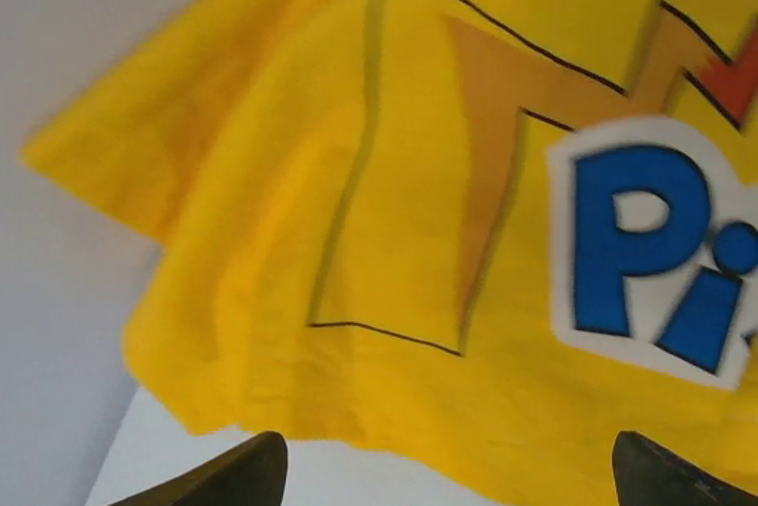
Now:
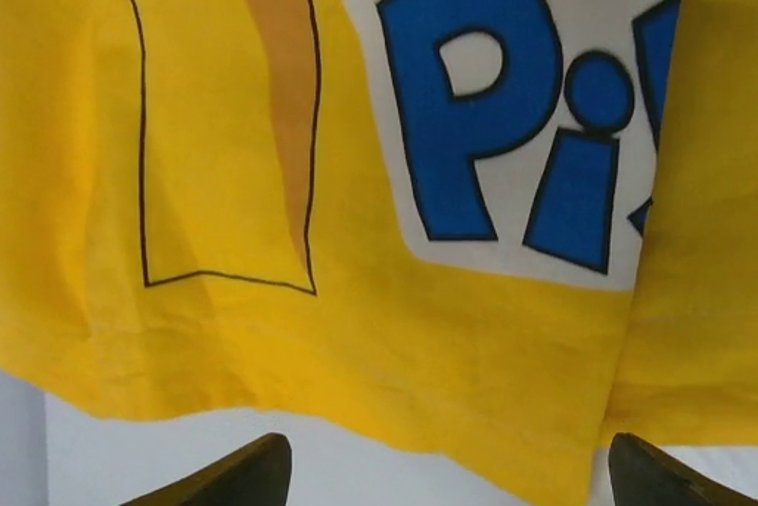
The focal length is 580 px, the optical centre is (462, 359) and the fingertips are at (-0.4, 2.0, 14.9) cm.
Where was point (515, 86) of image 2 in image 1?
[669, 232]
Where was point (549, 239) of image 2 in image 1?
[674, 343]
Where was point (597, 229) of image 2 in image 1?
[715, 341]
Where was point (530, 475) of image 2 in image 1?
out of view
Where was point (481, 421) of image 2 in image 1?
[580, 480]
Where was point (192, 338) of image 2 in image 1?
[330, 375]
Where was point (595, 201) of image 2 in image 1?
[717, 321]
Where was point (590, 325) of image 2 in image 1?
[693, 412]
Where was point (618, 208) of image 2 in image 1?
[735, 329]
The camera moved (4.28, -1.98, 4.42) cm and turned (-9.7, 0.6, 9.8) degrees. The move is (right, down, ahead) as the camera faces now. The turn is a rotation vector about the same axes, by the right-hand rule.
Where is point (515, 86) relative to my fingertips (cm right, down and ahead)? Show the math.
Match in image 1: (669, 232)
Lens distortion: small
With the camera's turn undone = (669, 232) rotated by (9.7, -0.6, -9.8) degrees = (640, 89)
Disparity in x = 640 − 515 = 125 px
Pixels from centre = 640 − 462 = 178 px
Depth = (focal length × move right − pixels from centre × move ahead) ÷ disparity = (580 × 4.28 − 178 × 4.42) ÷ 125 = (2482.4 − 786.76) ÷ 125 = 1695.64 ÷ 125 = 13.6 cm
Right of the camera = (x − centre x) × depth ÷ focal length = (515 − 462) × 13.6 ÷ 580 = 1.2 cm
Down from the camera = (y − centre y) × depth ÷ focal length = (86 − 359) × 13.6 ÷ 580 = -6.4 cm
Offset = (right, down, depth) − fingertips = (1.2, -6.4, 13.6) − (-0.4, 2.0, 14.9) = (1.6, -8.4, -1.3) cm
Would closing now pinch that exact spot? no
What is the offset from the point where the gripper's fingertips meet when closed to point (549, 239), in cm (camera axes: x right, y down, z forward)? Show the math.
Match in image 1: (674, 343)
Lens distortion: small
With the camera's turn undone = (674, 343) rotated by (9.7, -0.6, -9.8) degrees = (658, 208)
Disparity in x = 658 − 549 = 109 px
Pixels from centre = 658 − 462 = 196 px
Depth = (focal length × move right − pixels from centre × move ahead) ÷ disparity = (580 × 4.28 − 196 × 4.42) ÷ 109 = (2482.4 − 866.32) ÷ 109 = 1616.08 ÷ 109 = 14.8 cm
Right of the camera = (x − centre x) × depth ÷ focal length = (549 − 462) × 14.8 ÷ 580 = 2.2 cm
Down from the camera = (y − centre y) × depth ÷ focal length = (239 − 359) × 14.8 ÷ 580 = -3.1 cm
Offset = (right, down, depth) − fingertips = (2.2, -3.1, 14.8) − (-0.4, 2.0, 14.9) = (2.6, -5.1, -0.1) cm
Would closing now pinch that exact spot? no
